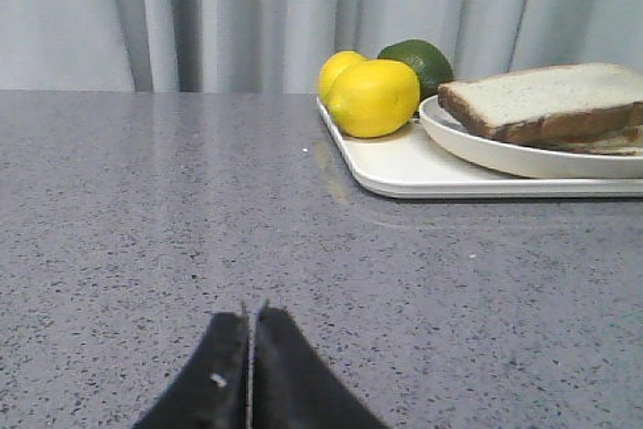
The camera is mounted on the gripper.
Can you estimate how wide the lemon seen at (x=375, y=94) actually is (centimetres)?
7.4 cm
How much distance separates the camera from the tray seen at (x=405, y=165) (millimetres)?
477 mm
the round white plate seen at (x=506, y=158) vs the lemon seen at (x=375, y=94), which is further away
The lemon
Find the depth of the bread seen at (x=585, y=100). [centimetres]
45.3 cm
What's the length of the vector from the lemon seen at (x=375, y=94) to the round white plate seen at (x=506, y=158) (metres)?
0.120 m
